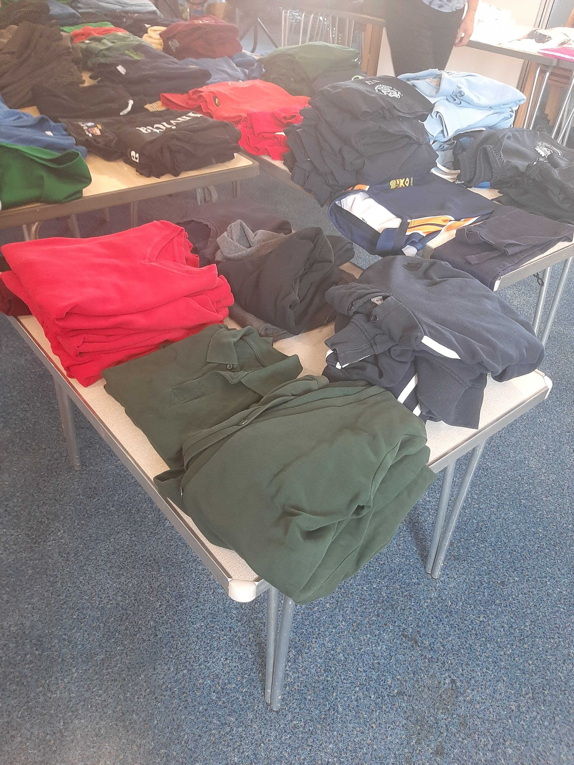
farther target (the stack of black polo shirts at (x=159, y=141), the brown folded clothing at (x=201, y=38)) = the brown folded clothing
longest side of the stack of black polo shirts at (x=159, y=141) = 1.6 ft
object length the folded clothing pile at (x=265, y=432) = 1.8 ft
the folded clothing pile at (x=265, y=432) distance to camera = 4.4 ft
